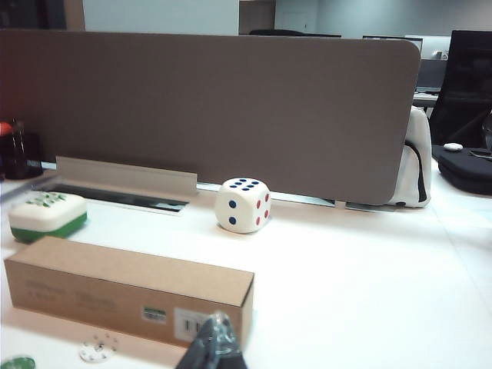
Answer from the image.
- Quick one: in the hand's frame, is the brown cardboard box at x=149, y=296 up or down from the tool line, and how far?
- Go 21.7 cm down.
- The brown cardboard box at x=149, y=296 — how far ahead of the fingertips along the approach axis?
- Roughly 19.2 cm.
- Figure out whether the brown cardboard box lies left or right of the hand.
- From what I can see, left.
